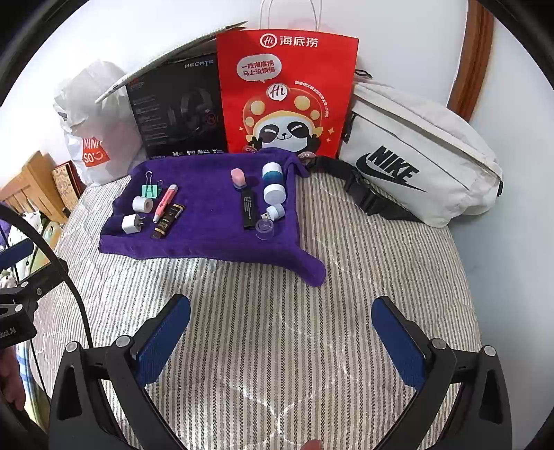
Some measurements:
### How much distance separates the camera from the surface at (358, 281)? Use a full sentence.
The camera sees the surface at (358, 281) at a depth of 0.283 m.

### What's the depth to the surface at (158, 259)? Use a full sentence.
From the viewpoint of this photo, the surface at (158, 259) is 0.293 m away.

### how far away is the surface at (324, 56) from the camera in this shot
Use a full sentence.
Looking through the camera, the surface at (324, 56) is about 0.248 m away.

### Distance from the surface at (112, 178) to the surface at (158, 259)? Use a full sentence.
The Euclidean distance from the surface at (158, 259) to the surface at (112, 178) measures 0.307 m.

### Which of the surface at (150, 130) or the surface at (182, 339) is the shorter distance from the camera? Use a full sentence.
Of the surface at (150, 130) and the surface at (182, 339), the shallower in depth is the surface at (182, 339).

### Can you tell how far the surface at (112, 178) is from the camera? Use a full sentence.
The surface at (112, 178) has a depth from the camera of 0.393 m.

